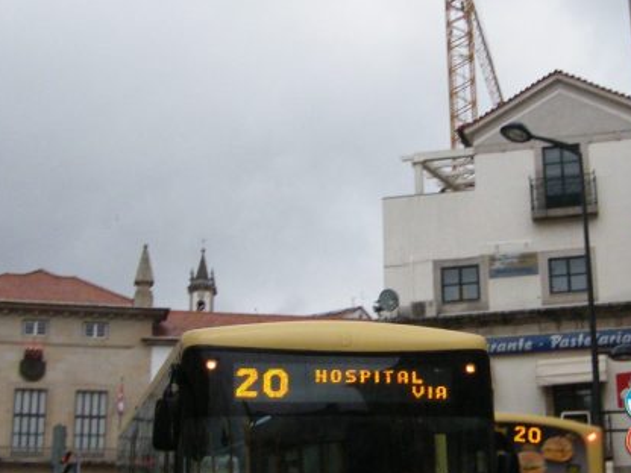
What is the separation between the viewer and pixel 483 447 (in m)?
9.13

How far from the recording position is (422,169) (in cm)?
4625

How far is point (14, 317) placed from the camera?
7913cm

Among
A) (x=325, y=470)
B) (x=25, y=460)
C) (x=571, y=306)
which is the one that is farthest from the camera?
(x=25, y=460)

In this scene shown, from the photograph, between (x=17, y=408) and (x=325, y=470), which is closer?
(x=325, y=470)

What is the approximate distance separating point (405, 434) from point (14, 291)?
246 ft

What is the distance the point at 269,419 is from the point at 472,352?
5.65 ft

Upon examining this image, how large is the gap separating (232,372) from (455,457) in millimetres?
1772

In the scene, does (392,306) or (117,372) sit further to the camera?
(117,372)

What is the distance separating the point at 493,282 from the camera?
1598 inches

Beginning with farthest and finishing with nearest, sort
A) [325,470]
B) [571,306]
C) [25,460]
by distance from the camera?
[25,460] > [571,306] > [325,470]

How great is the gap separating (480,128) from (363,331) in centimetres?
3530

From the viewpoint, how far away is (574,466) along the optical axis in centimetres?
1823

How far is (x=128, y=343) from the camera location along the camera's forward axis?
79.6 meters

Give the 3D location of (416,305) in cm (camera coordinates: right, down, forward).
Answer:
(343, 235, 4087)

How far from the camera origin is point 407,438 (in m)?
8.89

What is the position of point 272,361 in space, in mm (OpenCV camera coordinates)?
(-314, 923, 8965)

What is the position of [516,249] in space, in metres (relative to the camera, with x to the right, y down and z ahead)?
(6.86, 0.44, 40.79)

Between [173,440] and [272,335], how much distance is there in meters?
1.04

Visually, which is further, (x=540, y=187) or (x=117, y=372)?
(x=117, y=372)

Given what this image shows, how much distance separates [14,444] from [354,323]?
234 ft

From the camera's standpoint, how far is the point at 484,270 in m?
40.9

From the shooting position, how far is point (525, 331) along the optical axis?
39169 millimetres
